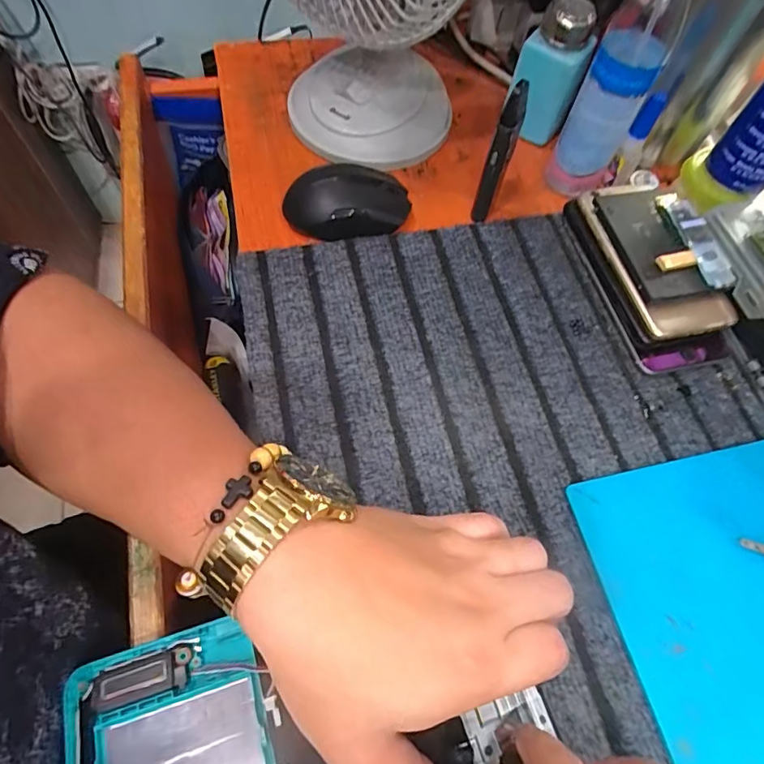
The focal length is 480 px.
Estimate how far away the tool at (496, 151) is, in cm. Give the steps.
Edges: (524, 79), (478, 222)
Actual span across the view: about 11.3 cm
Span in pixels = sqrt((524 - 478)^2 + (222 - 79)^2) = 150 px
Depth = focal length * actual span / span in pixels = 480 * 11.3 / 150 = 36.2 cm
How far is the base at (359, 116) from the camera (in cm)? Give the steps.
Edges: (287, 107), (451, 107)
Actual span across the view: about 15.1 cm
Span in pixels = 451 - 287 = 164 px
Depth = focal length * actual span / span in pixels = 480 * 15.1 / 164 = 44.2 cm
